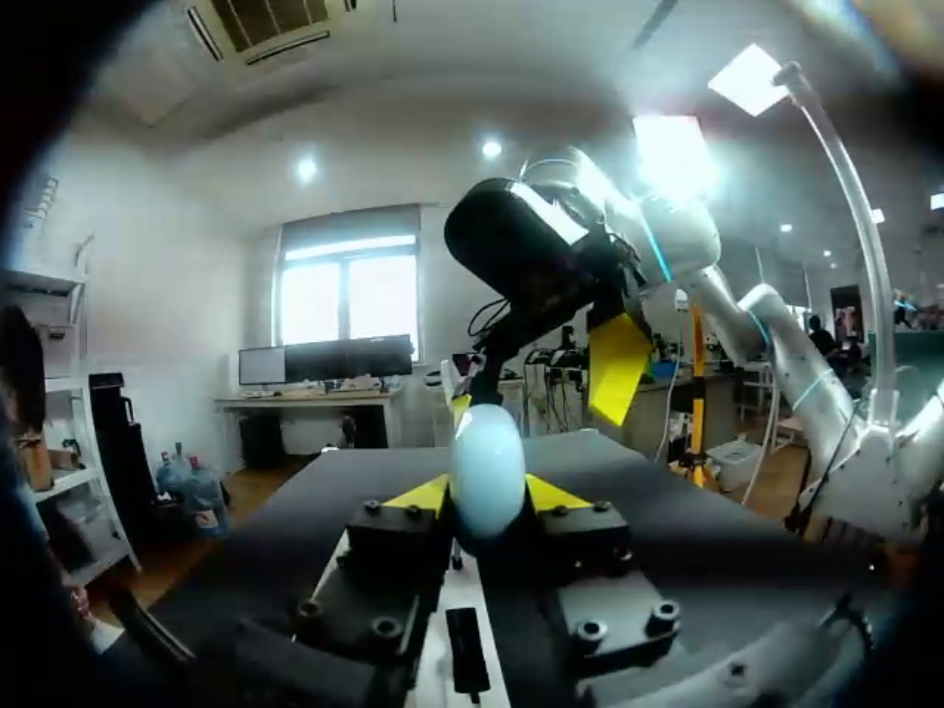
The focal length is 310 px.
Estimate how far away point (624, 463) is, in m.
0.501
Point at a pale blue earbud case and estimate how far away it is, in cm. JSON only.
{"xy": [488, 471], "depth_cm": 10.1}
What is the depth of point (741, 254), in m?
2.935
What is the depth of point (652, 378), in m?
1.624
